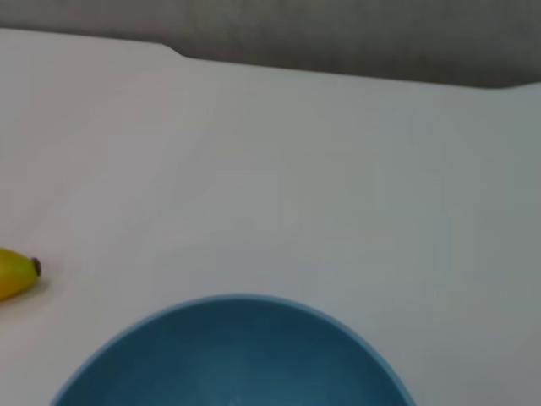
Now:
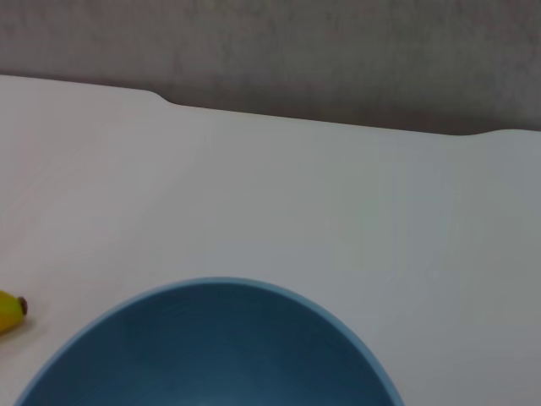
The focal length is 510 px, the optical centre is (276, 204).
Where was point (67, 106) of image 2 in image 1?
[76, 61]
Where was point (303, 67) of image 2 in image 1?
[324, 15]
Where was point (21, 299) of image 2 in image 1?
[34, 260]
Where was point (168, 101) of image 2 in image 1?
[181, 54]
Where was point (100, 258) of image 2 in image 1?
[114, 218]
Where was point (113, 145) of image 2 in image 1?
[125, 101]
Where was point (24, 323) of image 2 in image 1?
[38, 284]
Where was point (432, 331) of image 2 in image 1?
[463, 294]
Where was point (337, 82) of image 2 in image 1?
[360, 31]
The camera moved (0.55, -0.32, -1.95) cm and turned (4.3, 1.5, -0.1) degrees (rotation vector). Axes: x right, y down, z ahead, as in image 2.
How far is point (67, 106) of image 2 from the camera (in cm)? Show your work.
In image 1: (76, 61)
Lens distortion: small
With the camera's turn undone = (76, 61) rotated by (-4.3, -1.5, 0.1) degrees = (64, 100)
Parallax in y = 100 − 106 = -6 px, too small to triangulate
Depth by eye ≈ 61.0 cm
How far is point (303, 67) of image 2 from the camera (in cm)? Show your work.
In image 1: (324, 15)
Lens distortion: small
With the camera's turn undone = (324, 15) rotated by (-4.3, -1.5, 0.1) degrees = (310, 58)
Parallax in y = 58 − 67 = -9 px, too small to triangulate
Depth by eye ≈ 53.3 cm
